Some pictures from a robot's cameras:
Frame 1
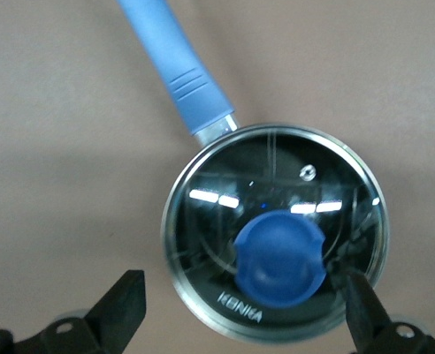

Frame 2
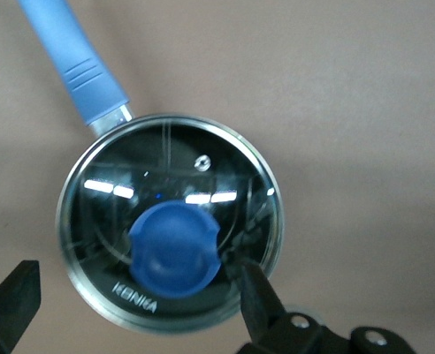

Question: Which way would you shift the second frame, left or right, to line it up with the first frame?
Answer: right

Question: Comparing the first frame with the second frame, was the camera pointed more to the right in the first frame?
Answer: no

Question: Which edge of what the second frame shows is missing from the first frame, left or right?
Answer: right

